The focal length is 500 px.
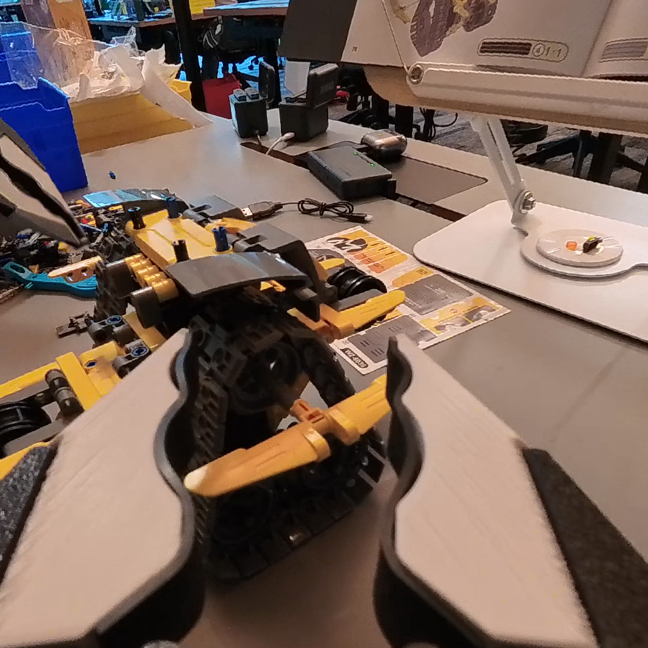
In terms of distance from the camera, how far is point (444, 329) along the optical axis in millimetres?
356

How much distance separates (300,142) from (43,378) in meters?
0.640

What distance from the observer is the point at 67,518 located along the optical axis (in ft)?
0.238

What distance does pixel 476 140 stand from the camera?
3.297 meters

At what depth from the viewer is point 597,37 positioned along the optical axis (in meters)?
0.297

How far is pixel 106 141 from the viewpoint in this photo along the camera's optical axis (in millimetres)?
872

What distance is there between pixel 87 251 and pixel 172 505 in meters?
0.473

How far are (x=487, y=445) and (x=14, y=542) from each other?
0.261ft

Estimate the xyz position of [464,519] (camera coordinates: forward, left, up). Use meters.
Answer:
(0.075, -0.022, -0.031)

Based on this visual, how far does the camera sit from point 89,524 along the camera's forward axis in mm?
72

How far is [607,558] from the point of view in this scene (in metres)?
0.070

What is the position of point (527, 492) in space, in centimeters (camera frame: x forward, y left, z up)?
(8.1, -3.3, -2.8)

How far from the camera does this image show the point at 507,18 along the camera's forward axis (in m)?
0.318

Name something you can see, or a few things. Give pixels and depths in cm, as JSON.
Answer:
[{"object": "white stand", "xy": [610, 284], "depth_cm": 38.6}]
